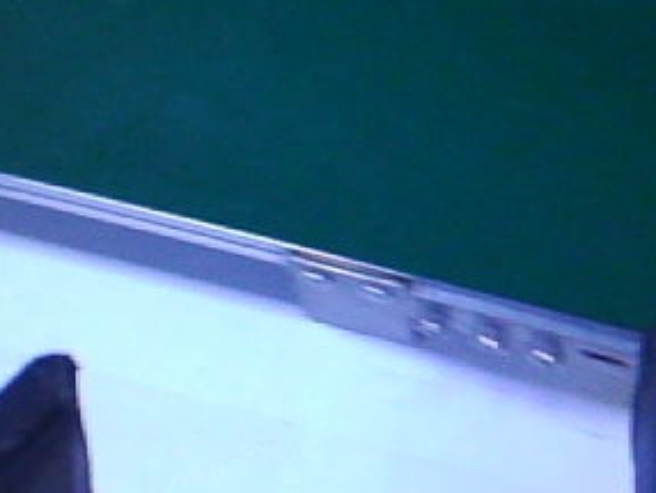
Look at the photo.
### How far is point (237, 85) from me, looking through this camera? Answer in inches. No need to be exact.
12

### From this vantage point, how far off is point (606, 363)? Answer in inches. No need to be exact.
11

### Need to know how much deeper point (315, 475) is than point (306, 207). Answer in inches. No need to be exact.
2

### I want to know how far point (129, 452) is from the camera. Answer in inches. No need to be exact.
14

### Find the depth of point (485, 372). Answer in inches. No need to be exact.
14

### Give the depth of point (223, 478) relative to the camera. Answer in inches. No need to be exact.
13

